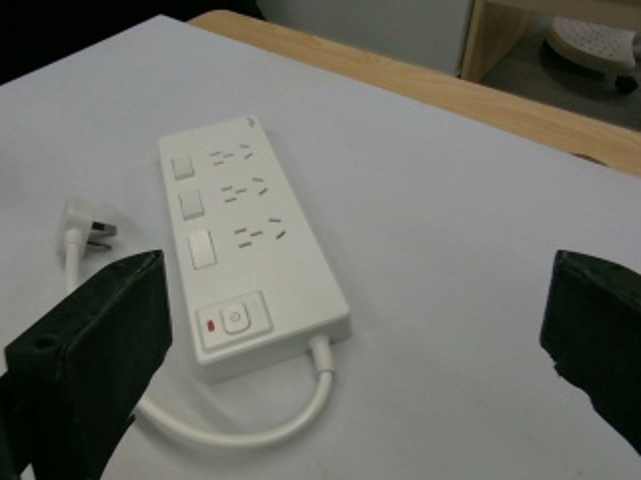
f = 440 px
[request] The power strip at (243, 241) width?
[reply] 8 cm
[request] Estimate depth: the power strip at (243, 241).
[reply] 27 cm
